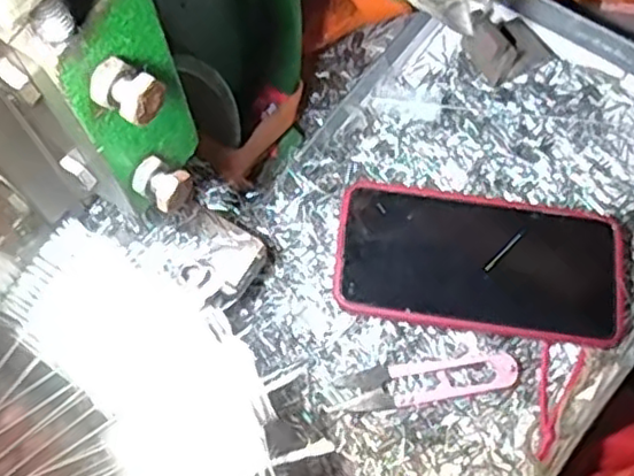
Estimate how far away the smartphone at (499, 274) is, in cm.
42.1
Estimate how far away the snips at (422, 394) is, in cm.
41.1
